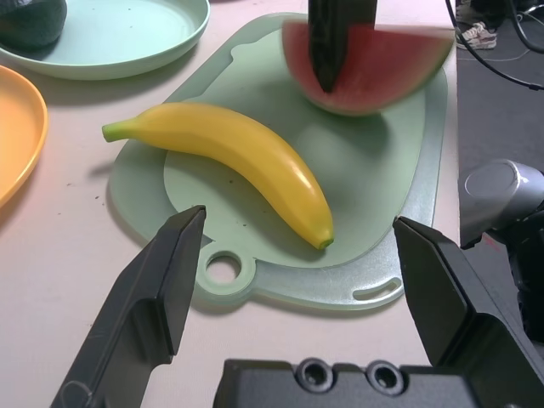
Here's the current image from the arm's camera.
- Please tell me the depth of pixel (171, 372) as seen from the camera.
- about 15.5 centimeters
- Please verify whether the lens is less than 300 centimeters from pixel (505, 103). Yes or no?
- yes
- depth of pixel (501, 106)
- about 163.8 centimeters
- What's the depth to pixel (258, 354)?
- about 16.1 centimeters
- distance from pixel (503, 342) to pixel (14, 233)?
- about 23.3 centimeters
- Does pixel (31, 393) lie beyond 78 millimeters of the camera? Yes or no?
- yes
